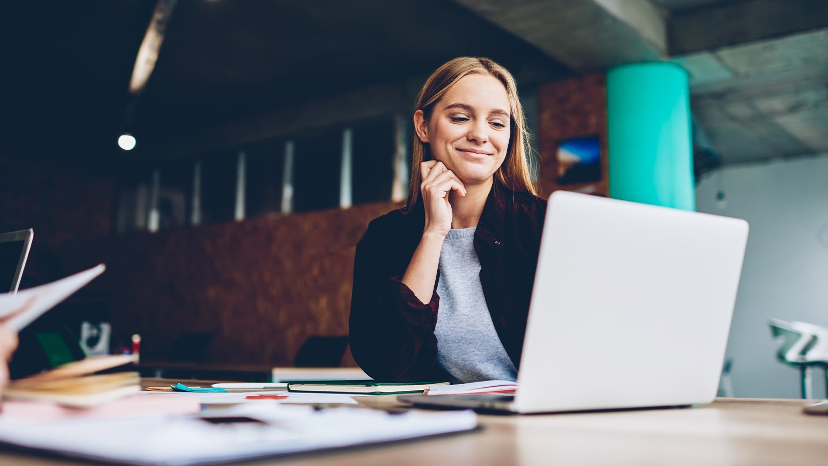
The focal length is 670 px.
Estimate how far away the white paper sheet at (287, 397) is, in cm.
97.0
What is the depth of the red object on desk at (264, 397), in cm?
100.9
